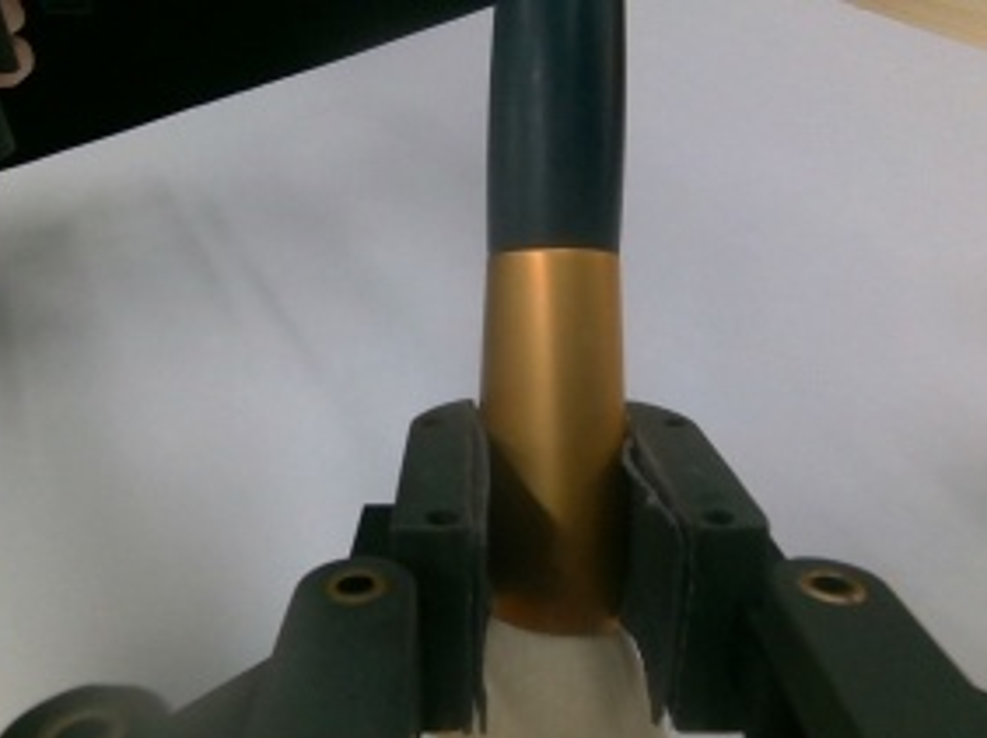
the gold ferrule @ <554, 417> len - 4.0 cm
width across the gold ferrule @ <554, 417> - 1.4 cm
